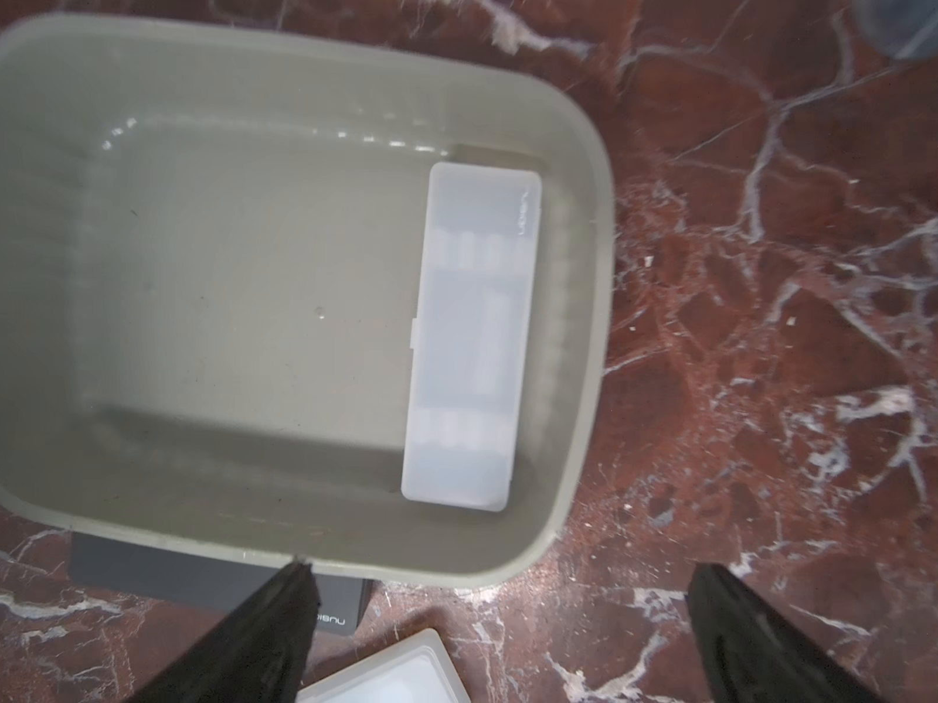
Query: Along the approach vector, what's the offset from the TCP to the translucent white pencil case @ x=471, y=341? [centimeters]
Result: 15.9 cm forward.
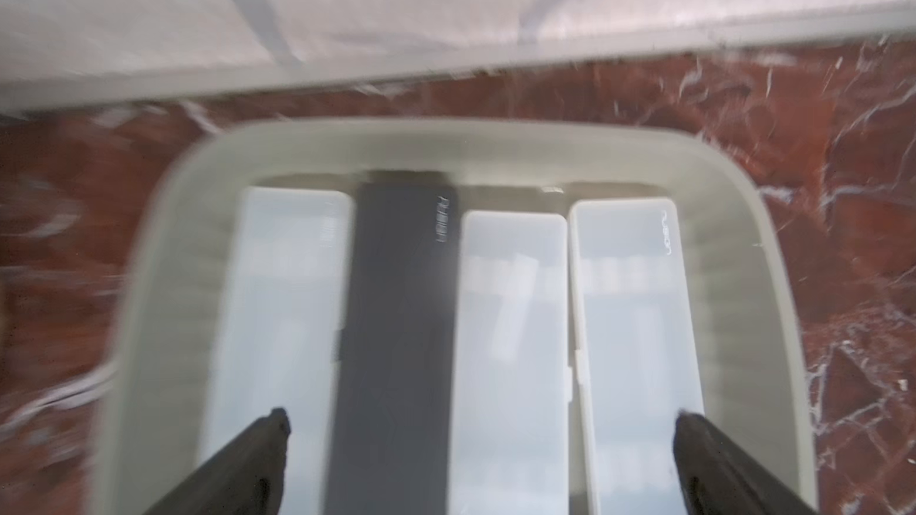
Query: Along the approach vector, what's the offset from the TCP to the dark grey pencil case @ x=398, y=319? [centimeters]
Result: 12.7 cm forward.
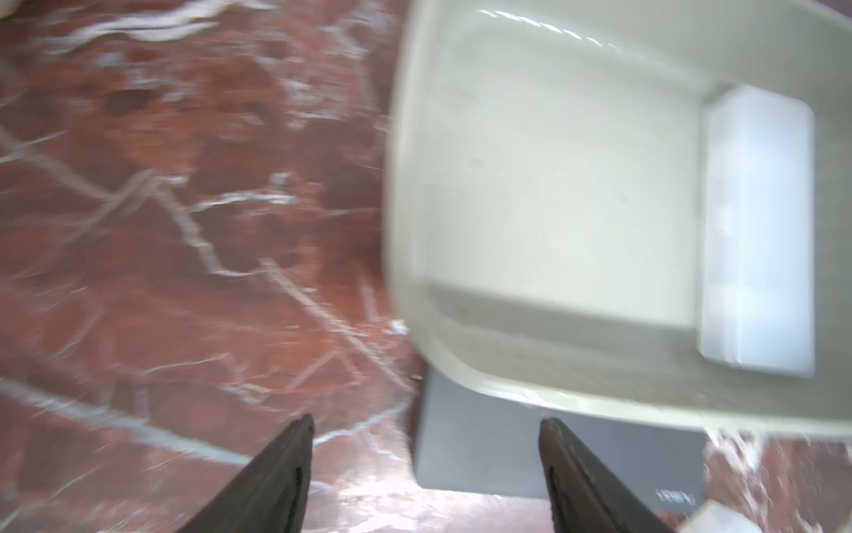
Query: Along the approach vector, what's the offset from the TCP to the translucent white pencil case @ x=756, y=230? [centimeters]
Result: 14.0 cm forward.
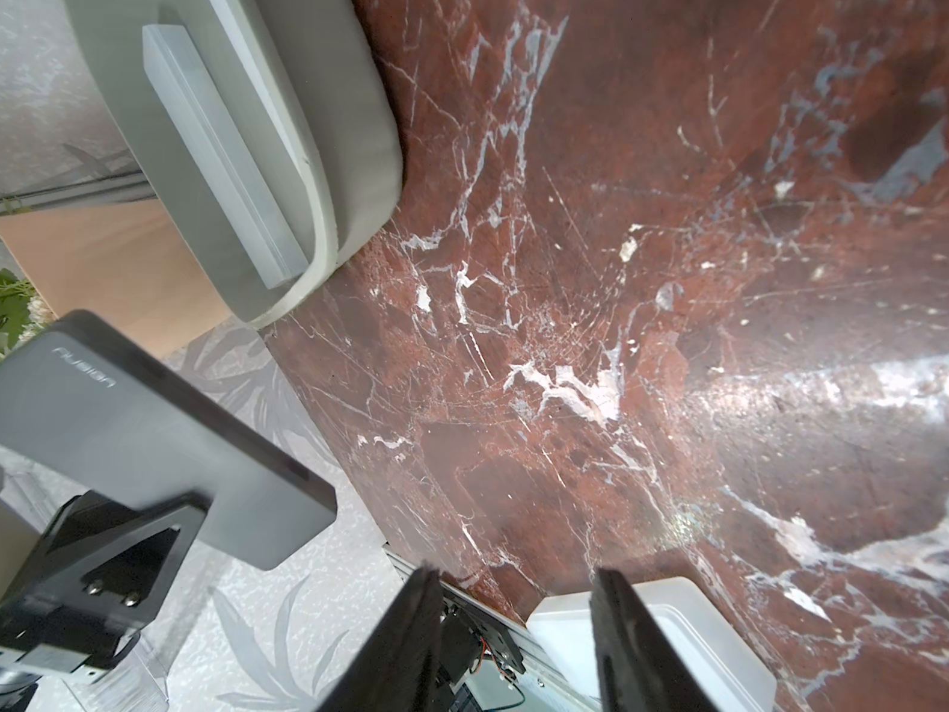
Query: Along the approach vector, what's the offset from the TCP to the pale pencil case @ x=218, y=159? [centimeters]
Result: 30.0 cm forward.
